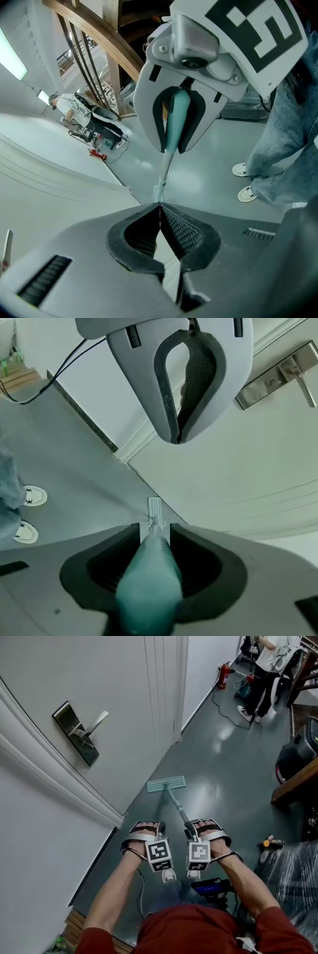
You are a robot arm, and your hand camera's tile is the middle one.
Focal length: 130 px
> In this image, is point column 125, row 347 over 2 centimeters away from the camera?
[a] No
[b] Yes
[b] Yes
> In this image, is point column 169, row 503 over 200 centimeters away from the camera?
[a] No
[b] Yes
[a] No
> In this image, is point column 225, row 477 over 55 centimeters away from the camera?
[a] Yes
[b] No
[a] Yes
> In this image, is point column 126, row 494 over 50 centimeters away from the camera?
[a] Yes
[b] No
[a] Yes
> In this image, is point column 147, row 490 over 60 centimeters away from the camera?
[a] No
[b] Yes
[b] Yes
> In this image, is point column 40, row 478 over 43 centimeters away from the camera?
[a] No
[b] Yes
[b] Yes
